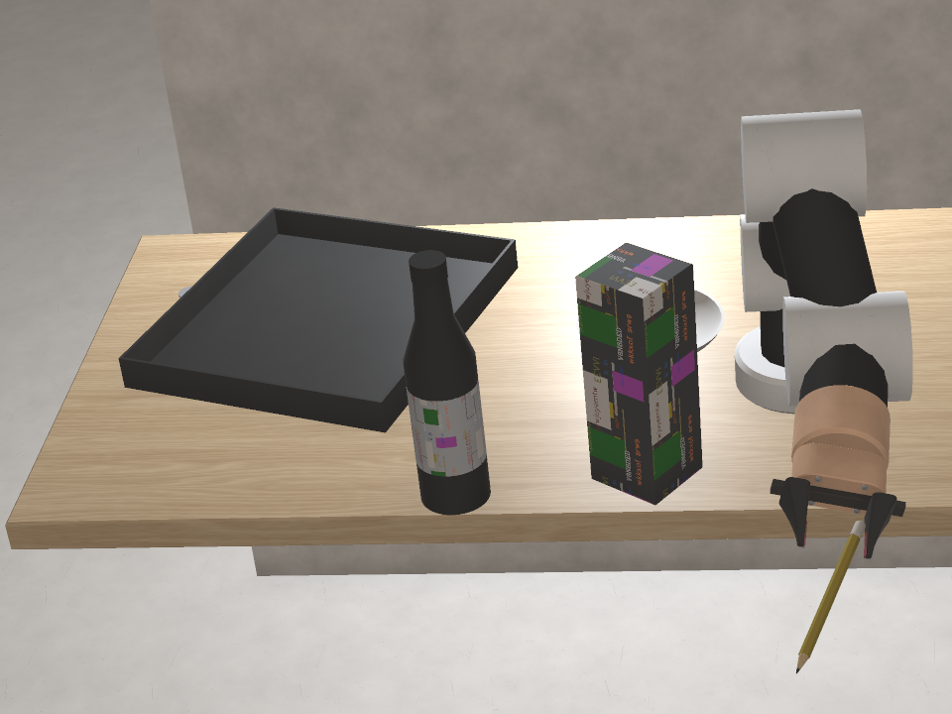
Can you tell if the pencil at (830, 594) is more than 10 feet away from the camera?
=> no
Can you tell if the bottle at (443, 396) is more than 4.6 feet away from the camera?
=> yes
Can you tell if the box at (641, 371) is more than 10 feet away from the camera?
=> no
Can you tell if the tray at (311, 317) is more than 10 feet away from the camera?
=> no
